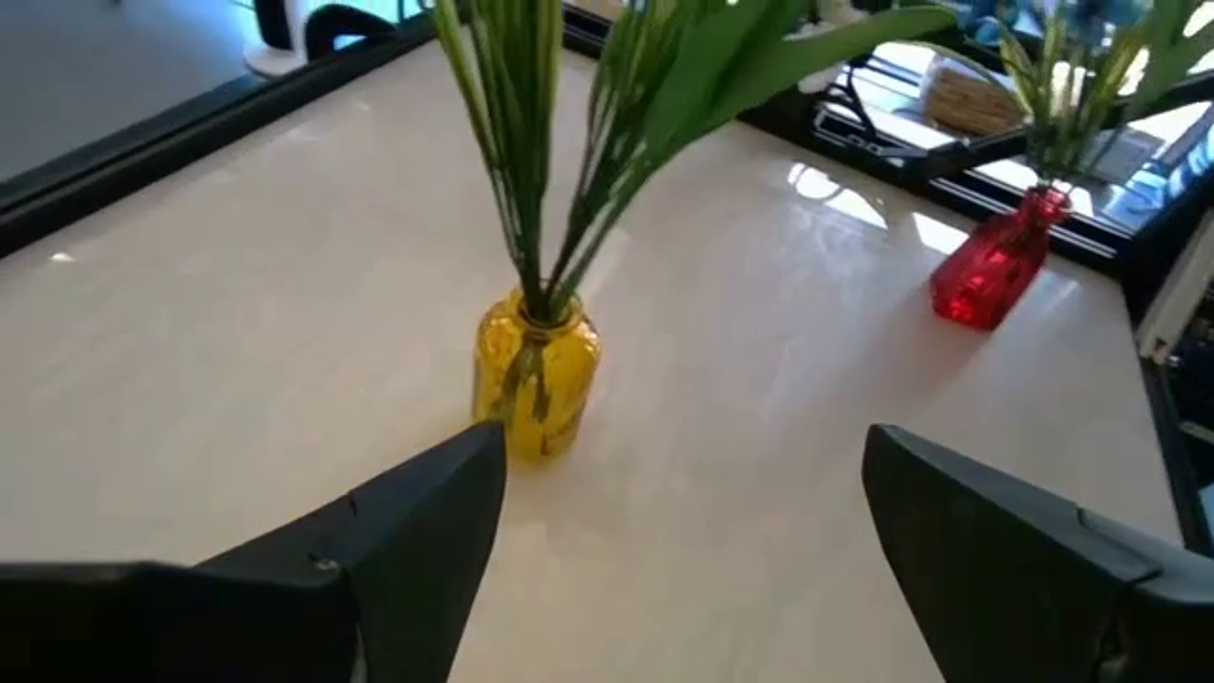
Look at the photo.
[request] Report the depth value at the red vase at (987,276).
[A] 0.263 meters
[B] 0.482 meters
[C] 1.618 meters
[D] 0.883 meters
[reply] B
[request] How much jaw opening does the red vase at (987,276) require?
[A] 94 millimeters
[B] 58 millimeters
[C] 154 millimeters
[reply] B
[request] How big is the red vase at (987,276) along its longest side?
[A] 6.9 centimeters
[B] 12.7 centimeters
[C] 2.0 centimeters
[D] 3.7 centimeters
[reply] B
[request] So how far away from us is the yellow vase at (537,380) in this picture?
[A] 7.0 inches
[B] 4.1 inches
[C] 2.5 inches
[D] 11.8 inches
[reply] D
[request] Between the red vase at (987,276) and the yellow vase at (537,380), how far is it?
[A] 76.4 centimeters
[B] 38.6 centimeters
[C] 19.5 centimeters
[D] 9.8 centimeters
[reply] B
